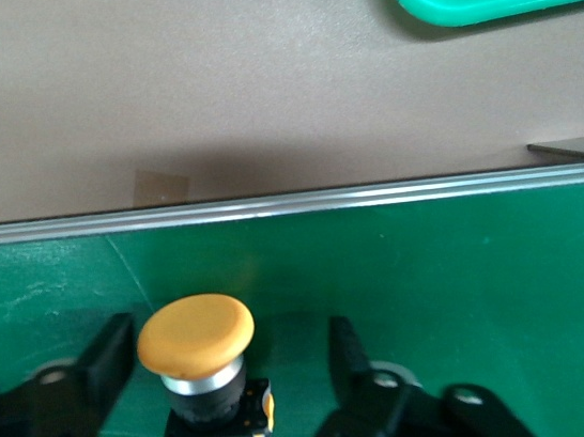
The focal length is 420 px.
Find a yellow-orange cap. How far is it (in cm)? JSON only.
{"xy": [198, 334], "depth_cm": 12.8}
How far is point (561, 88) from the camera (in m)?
0.20
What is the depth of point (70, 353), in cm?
16.0
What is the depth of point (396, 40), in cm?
19.9
